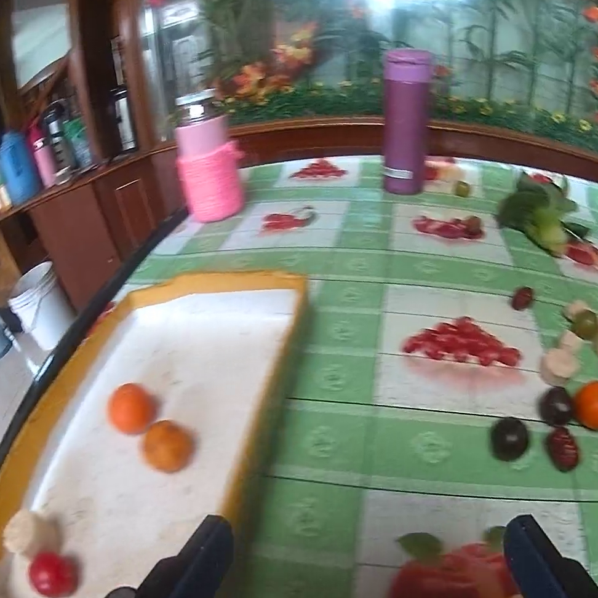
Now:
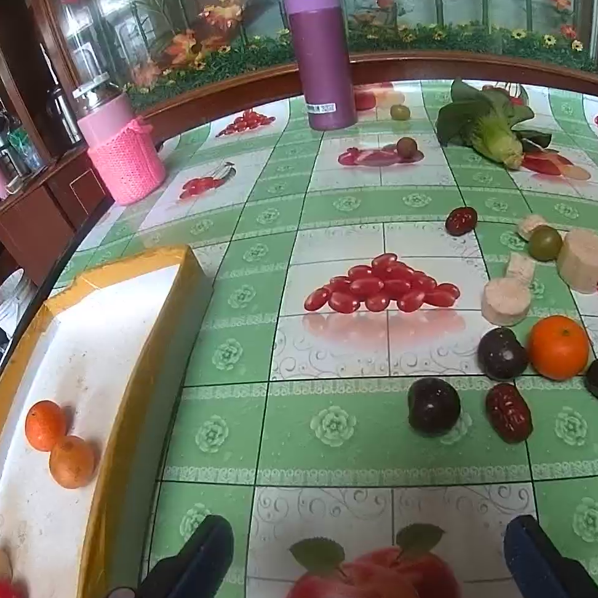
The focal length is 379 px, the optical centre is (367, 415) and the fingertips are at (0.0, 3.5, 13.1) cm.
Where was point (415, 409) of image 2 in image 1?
[496, 441]
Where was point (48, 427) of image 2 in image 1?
[137, 410]
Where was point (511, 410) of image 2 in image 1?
[565, 449]
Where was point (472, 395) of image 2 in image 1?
[534, 435]
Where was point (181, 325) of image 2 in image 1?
[294, 344]
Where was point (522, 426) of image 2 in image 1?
[572, 461]
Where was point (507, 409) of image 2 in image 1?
[562, 447]
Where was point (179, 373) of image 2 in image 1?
[286, 385]
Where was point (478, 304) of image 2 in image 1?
[536, 367]
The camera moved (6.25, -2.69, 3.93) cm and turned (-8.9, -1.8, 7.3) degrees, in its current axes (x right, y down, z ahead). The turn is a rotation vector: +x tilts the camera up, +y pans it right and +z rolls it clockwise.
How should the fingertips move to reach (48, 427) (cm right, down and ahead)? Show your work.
In image 1: (137, 410)
Lens distortion: too large to triangulate
Depth ≈ 18.2 cm
Right of the camera ≈ -20.8 cm
Down from the camera ≈ 0.8 cm
Offset = (right, down, depth) − fingertips = (-20.8, 0.8, 18.2) − (0.0, 3.5, 13.1) = (-20.8, -2.7, 5.1) cm
Between the fingers? no
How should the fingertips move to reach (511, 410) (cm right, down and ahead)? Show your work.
In image 1: (565, 449)
Lens distortion: too large to triangulate
Depth ≈ 16.6 cm
Right of the camera ≈ 6.7 cm
Down from the camera ≈ -0.2 cm
Offset = (right, down, depth) − fingertips = (6.7, -0.2, 16.6) − (0.0, 3.5, 13.1) = (6.7, -3.7, 3.5) cm
Between the fingers? no
